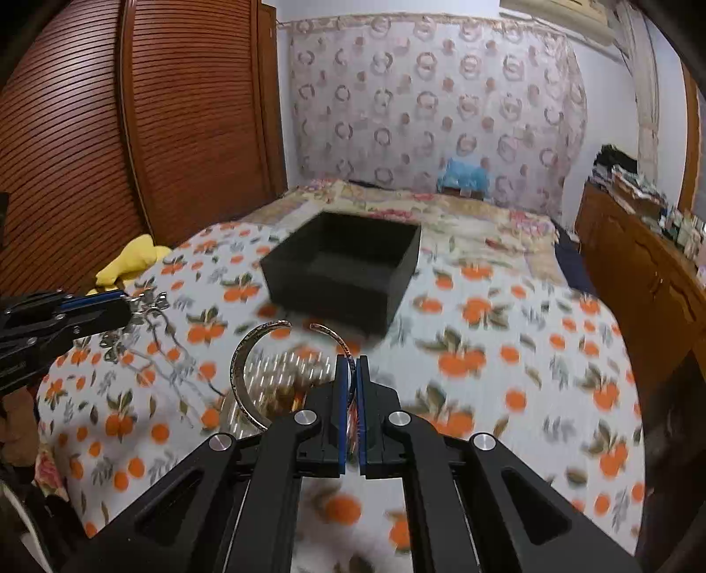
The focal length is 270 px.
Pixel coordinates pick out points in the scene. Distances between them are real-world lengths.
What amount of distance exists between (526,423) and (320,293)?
0.207 m

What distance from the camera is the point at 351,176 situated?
6.890 ft

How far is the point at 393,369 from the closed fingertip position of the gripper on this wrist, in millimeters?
95

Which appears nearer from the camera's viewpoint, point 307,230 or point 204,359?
point 204,359

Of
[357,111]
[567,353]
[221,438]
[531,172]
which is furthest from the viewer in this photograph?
[357,111]

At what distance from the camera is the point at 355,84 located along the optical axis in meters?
1.590

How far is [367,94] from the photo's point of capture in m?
1.620

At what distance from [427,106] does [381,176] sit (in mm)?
686

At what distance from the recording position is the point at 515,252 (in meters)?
0.899

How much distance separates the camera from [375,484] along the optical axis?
0.475 ft

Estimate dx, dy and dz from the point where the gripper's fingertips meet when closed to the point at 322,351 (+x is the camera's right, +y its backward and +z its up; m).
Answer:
(-0.026, -0.105, -0.011)

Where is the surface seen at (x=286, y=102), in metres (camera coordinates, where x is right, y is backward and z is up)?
(-0.546, -1.802, 1.636)

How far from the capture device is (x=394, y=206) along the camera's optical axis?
48.85 inches

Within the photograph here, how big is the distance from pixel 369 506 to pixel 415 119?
6.976 ft

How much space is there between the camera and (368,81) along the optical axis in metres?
1.552

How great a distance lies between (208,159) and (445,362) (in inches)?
45.16

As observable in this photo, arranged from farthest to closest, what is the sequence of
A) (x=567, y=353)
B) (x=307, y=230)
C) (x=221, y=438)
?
(x=307, y=230) → (x=567, y=353) → (x=221, y=438)

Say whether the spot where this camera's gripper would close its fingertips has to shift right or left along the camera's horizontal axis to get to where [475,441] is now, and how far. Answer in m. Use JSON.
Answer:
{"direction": "right", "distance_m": 0.033}

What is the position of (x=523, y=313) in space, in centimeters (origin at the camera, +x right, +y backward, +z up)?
(18.6, -25.3, -1.7)

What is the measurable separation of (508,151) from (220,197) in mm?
1866

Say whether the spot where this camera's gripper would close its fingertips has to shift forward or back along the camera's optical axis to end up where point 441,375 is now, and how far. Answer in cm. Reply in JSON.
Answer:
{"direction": "forward", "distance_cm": 7.8}

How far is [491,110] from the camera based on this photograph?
1.383m

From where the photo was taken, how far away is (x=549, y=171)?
1.415 meters

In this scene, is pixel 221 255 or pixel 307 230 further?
pixel 221 255

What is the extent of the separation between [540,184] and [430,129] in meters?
0.902

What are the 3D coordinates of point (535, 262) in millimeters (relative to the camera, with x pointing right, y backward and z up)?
(692, -852, 131)

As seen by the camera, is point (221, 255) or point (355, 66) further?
point (355, 66)
